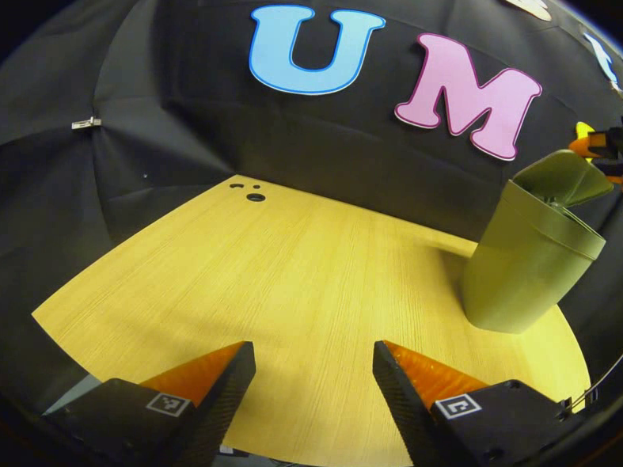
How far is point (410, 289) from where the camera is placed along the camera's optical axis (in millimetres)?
486

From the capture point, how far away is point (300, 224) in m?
0.629

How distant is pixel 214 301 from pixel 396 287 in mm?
344

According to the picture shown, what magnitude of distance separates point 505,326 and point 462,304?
120 millimetres

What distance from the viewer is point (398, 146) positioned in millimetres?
595

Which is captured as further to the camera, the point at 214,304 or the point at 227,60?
the point at 227,60

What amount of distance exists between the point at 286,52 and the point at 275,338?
69.1 centimetres

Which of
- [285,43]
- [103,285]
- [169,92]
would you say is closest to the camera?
[103,285]

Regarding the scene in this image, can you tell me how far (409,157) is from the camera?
0.605m

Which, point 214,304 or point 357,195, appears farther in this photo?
point 357,195

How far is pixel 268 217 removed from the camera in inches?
24.76

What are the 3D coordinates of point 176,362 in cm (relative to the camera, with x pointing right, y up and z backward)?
(-17.0, -18.4, -24.6)

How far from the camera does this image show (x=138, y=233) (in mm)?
453

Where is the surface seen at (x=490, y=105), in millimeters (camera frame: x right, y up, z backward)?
(448, 365, -439)

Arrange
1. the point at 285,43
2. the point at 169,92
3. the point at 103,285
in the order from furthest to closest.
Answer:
the point at 169,92 → the point at 285,43 → the point at 103,285

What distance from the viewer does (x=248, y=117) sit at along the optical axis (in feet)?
2.049

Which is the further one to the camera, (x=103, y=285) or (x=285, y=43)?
(x=285, y=43)

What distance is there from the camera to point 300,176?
734 millimetres

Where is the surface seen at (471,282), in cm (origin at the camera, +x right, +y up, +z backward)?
(34.5, -12.1, -46.0)

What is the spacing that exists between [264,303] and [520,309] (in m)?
0.474

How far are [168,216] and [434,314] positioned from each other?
629mm

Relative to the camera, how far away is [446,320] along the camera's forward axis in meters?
0.414

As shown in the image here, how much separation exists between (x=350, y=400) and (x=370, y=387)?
0.119 feet
